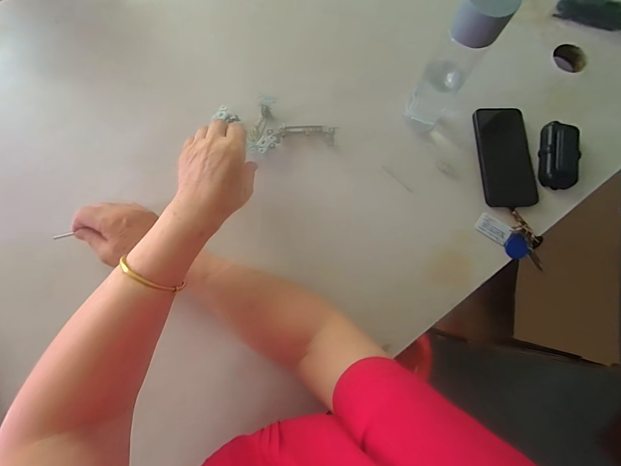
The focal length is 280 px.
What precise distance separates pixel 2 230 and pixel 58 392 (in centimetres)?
35.7

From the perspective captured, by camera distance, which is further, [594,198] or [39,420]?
[594,198]

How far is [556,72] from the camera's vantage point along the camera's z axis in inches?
19.10

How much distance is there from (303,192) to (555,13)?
0.560m

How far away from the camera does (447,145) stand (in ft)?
1.473

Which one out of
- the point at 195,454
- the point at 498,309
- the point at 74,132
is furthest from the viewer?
the point at 498,309

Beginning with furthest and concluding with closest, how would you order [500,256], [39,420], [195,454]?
[500,256] > [195,454] > [39,420]

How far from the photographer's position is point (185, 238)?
0.286 meters

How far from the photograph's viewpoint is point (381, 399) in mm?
253

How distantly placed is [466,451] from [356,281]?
0.788ft

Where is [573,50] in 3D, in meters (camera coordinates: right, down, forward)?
(0.467, -0.324, 0.504)

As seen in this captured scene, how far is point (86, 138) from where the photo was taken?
1.541 feet

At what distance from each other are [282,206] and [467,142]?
315 mm

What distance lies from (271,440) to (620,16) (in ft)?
2.727

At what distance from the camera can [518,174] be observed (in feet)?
1.469

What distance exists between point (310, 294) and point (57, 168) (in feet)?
1.495

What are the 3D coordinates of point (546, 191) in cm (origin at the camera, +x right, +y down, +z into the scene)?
(36.7, -6.5, 44.1)

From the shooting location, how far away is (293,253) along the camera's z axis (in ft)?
1.526

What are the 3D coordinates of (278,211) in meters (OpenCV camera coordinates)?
(-0.053, -0.035, 0.467)

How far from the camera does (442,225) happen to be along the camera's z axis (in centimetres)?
42.3

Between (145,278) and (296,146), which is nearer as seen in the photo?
(145,278)

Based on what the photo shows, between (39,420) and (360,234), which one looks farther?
(360,234)

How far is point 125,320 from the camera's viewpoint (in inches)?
10.09
